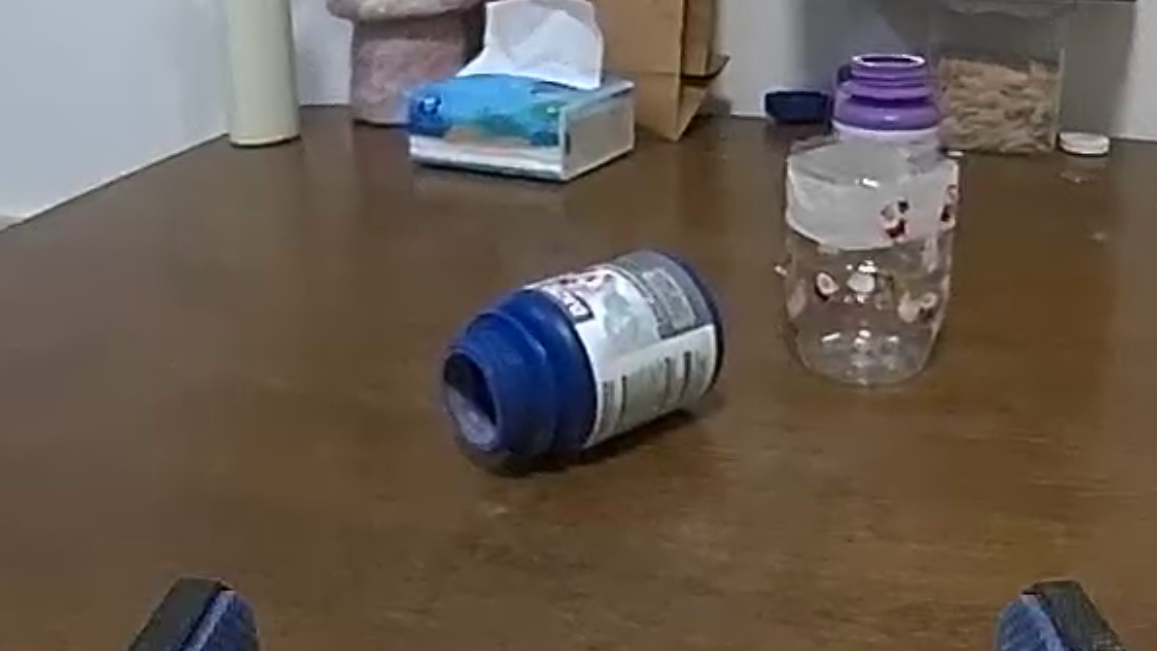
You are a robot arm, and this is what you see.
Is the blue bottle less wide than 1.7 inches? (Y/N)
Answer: N
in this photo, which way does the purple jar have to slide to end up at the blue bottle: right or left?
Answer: Left
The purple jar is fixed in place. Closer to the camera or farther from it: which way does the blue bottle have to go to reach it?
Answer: Farther
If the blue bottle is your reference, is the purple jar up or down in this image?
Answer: Up
